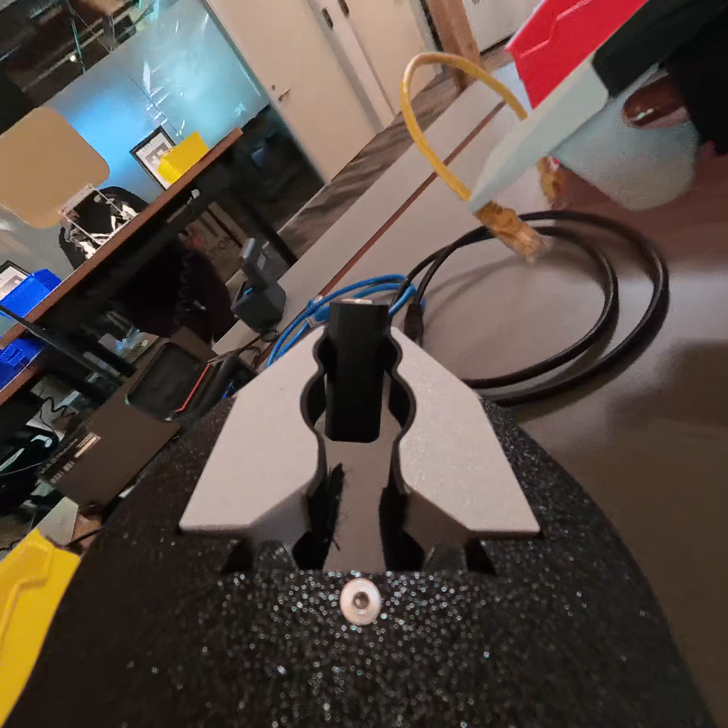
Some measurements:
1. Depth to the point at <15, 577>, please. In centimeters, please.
The camera is 16.5 cm from the point at <15, 577>.
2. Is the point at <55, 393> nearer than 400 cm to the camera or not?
Yes
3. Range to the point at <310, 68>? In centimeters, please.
Estimated at 352.2 cm.
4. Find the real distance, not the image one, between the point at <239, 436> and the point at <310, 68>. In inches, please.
I get 182.8 in.
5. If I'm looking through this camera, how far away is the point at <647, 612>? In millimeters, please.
Maybe 53 mm.
